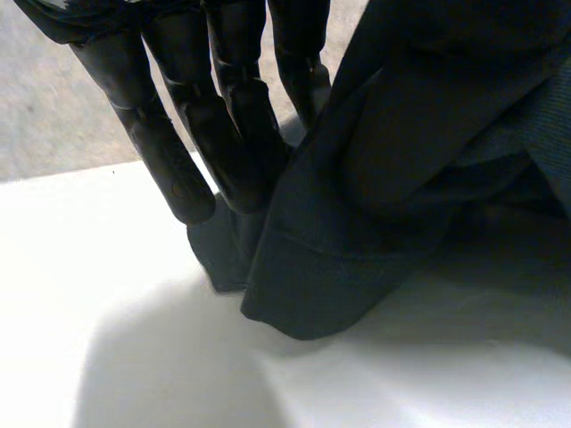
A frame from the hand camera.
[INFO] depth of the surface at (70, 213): 32.1 centimeters
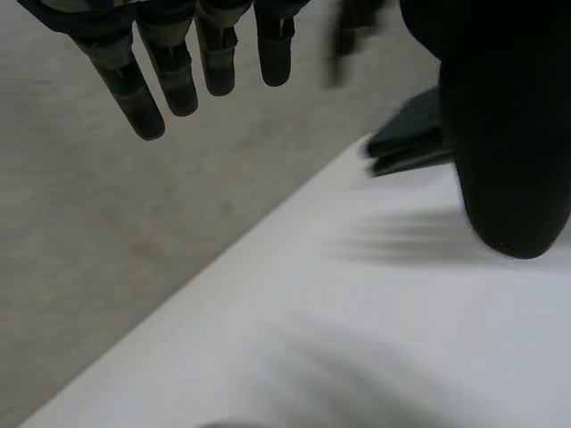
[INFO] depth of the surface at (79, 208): 59.7 centimeters
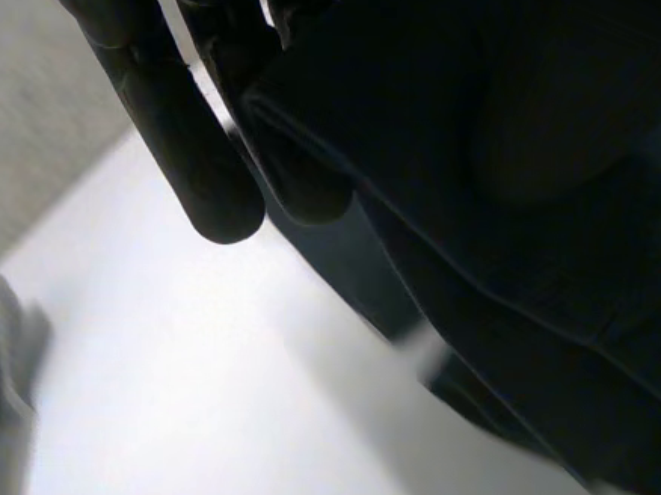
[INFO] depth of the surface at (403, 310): 25.5 centimeters
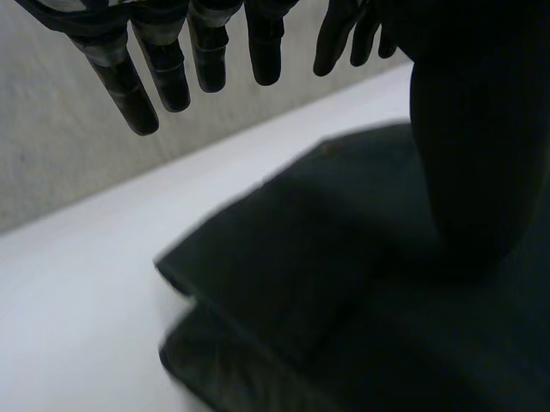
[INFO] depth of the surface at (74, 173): 57.4 centimeters
